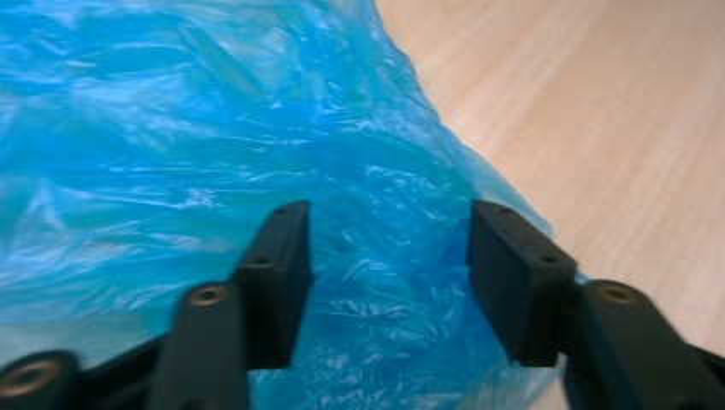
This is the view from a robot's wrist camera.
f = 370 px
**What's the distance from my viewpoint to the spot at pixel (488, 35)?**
~15.9 centimeters

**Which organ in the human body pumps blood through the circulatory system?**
The heart

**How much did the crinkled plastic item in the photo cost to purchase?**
The price of the item cannot be determined from this photo.

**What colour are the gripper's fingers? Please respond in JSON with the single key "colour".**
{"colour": "black"}

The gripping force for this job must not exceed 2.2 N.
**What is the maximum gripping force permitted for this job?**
2.2 N

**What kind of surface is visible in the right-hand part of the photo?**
A light wood-grain surface

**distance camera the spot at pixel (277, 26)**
~16.2 centimeters

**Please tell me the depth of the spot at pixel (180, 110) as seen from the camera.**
~14.0 centimeters

